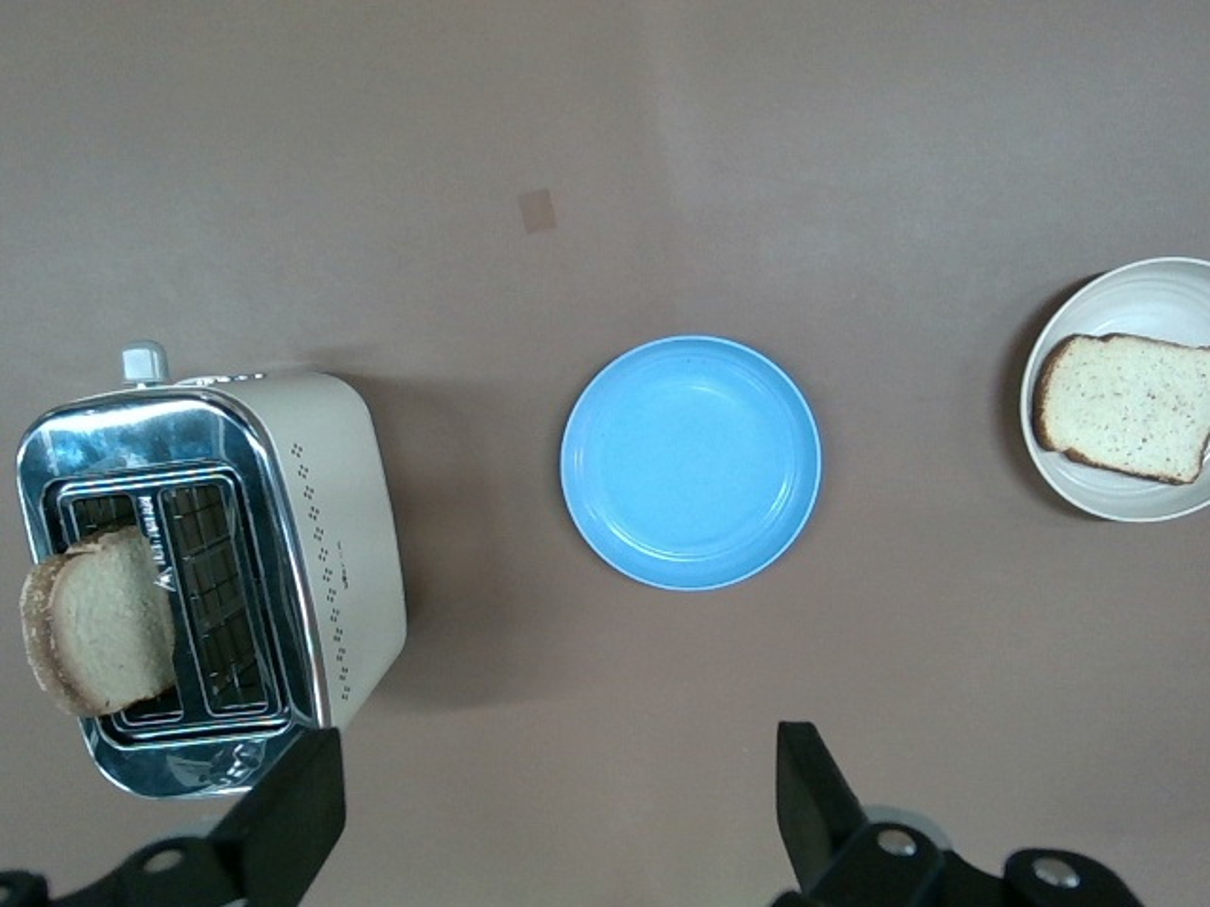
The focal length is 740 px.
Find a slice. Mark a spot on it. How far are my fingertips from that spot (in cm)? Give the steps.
Where the fingertips would meet: pixel (565, 738), depth ≈ 16.4 cm
Slice: pixel (95, 605), depth ≈ 40.1 cm
Forward = object depth − fingertip depth = 40.1 − 16.4 = 23.7 cm
Right of the fingertips ≈ -27.5 cm
Down from the fingertips ≈ 1.8 cm
Total distance = √(forward² + right² + down²) = √(23.7² + (-27.5)² + 1.8²) = 36.3 cm
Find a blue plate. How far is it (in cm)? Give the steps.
Location: (691, 463)
Opposite edges: (562, 462), (819, 462)
Size in pixels = 819 − 562 = 257 px
Real size ≈ 19.8 cm
Distance from the camera = focal length × real size / size in pixels = 740 × 19.8 / 257 = 57.0 cm
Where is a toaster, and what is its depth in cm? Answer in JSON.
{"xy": [250, 480], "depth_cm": 40.9}
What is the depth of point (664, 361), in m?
0.557
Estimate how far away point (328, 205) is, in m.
0.556
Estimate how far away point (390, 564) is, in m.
0.561
